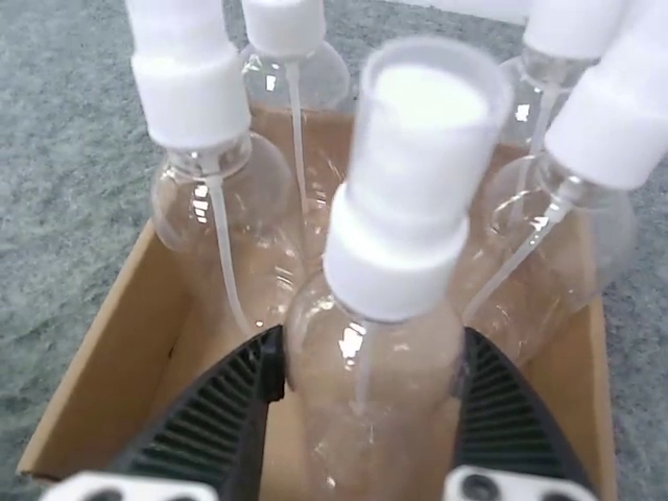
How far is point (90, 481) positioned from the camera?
0.072 m

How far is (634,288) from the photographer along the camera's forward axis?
0.683ft

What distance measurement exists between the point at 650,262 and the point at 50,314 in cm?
26.6

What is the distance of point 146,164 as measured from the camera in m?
0.254

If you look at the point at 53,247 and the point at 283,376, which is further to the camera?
the point at 53,247

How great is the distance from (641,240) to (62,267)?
26.8 centimetres

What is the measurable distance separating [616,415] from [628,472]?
0.020m

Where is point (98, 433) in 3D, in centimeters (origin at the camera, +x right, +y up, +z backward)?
(-8.4, -6.3, -16.2)

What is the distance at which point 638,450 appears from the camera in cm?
17.3

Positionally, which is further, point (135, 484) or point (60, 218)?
point (60, 218)

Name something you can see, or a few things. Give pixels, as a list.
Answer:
- capped bottle (391, 314)

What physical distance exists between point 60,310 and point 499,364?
0.601ft

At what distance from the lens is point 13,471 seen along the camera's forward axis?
16.9 cm

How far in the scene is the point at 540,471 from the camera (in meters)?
0.080

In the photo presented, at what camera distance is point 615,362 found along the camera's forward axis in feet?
0.624

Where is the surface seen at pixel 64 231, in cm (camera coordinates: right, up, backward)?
(-13.3, 1.0, -22.5)

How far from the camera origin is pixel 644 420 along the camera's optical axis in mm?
178
